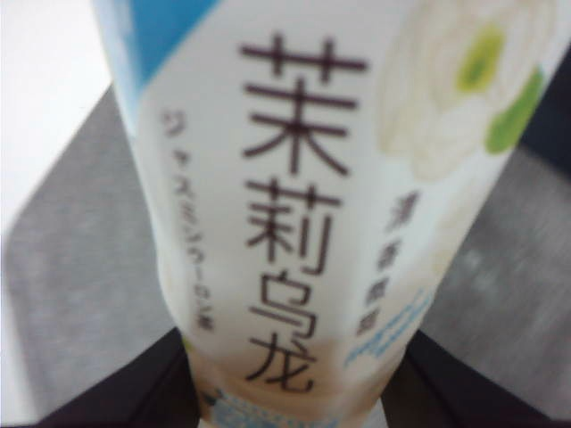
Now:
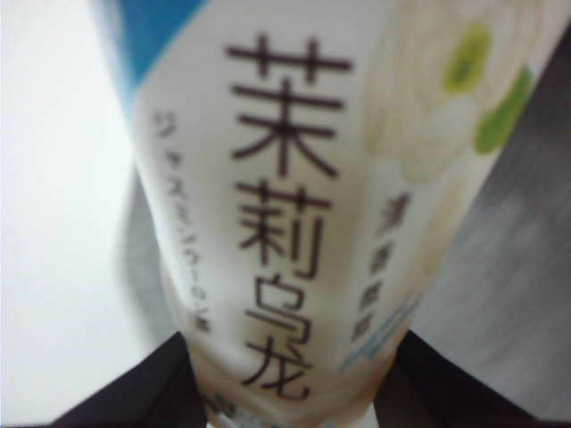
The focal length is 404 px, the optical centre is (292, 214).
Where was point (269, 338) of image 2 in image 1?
moved
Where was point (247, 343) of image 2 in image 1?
moved
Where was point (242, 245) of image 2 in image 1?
moved
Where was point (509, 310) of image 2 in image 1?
[454, 346]
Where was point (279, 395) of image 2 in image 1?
moved
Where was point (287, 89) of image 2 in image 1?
moved
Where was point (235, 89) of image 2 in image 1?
moved
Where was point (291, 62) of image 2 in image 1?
moved
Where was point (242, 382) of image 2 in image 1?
moved
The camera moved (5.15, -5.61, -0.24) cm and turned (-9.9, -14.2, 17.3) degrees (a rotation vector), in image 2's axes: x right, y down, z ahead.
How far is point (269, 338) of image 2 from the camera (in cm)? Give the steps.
In image 1: it moved, so can't triangulate
Estimated depth ≈ 6.8 cm
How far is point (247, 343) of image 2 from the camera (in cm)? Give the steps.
In image 1: it moved, so can't triangulate
Estimated depth ≈ 7.0 cm
